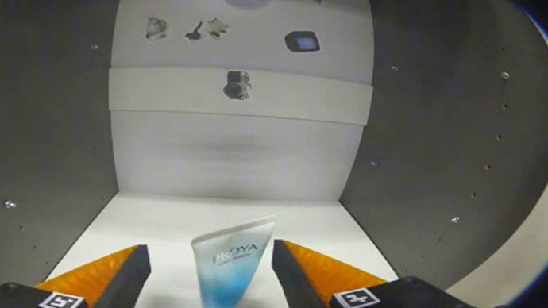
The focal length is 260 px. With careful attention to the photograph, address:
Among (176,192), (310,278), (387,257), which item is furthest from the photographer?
(176,192)

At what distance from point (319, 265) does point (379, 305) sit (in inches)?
1.99

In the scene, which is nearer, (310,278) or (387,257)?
(310,278)

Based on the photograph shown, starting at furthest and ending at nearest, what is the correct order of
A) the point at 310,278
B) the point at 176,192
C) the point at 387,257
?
the point at 176,192 → the point at 387,257 → the point at 310,278

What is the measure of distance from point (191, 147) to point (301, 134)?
167mm

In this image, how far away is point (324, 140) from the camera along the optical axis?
1.317ft

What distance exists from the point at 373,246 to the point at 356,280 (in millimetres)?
252

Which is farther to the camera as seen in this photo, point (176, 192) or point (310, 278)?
point (176, 192)

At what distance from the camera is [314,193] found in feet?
1.451

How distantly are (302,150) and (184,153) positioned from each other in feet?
0.590

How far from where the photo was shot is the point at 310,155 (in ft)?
1.344

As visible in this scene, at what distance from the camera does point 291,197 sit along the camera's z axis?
43.5cm

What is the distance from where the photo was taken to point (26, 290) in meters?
0.050

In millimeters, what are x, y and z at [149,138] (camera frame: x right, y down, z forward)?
(-181, -28, 351)

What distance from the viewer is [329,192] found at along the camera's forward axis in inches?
17.65

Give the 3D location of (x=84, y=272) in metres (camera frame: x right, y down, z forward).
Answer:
(-0.087, 0.067, 0.087)

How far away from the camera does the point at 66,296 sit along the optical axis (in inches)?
2.30

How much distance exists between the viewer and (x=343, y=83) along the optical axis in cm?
37.0

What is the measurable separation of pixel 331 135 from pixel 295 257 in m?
0.294

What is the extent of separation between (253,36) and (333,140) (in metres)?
0.213

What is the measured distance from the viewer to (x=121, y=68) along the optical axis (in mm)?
300

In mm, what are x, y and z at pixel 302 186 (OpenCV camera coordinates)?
(50, 61, 432)
